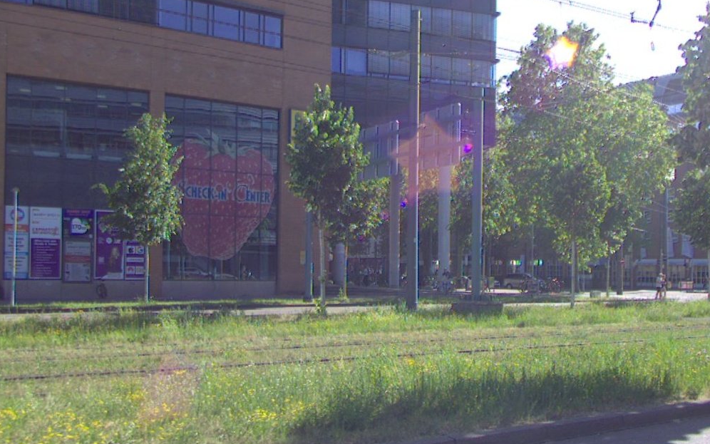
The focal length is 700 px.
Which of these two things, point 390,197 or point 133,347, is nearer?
point 133,347

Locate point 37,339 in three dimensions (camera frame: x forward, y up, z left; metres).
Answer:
(13.49, -2.21, 6.25)

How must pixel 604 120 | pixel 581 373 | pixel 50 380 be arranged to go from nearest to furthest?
pixel 581 373 < pixel 50 380 < pixel 604 120

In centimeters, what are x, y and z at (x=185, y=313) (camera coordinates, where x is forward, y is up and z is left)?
(1832, -234, 448)

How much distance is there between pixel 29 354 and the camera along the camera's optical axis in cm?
1125

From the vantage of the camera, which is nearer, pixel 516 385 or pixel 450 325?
pixel 516 385

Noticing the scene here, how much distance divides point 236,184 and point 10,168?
38.0 feet

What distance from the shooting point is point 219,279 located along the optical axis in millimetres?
38646

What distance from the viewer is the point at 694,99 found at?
10842 millimetres

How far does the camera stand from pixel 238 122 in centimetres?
4019

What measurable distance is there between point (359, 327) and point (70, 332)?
6.81m

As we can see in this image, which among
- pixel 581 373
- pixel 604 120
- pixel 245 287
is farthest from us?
pixel 604 120

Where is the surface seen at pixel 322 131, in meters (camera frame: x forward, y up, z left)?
(19.95, 2.45, 0.94)

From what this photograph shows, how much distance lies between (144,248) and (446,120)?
13487 millimetres

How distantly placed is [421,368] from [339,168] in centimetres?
1286

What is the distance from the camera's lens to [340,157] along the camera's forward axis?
1960 cm

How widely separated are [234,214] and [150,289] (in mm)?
6239

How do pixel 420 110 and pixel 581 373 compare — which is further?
pixel 420 110

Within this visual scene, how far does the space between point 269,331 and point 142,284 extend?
48.5 ft

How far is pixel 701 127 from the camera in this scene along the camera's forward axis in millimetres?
10683

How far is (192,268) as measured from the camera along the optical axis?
4280 centimetres

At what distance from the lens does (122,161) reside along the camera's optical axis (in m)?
29.8

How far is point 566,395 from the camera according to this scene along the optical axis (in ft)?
23.2
